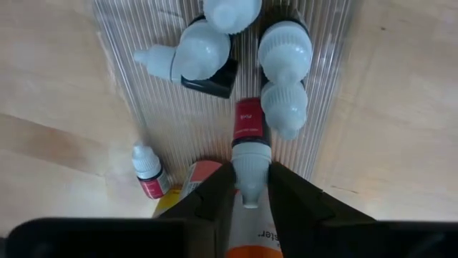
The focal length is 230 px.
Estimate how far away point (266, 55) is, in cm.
8.9
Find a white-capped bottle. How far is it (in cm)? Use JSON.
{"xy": [220, 15], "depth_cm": 7.4}
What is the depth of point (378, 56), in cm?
10.9
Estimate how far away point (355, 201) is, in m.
0.174
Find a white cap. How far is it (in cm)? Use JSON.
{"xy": [283, 97], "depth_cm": 9.3}
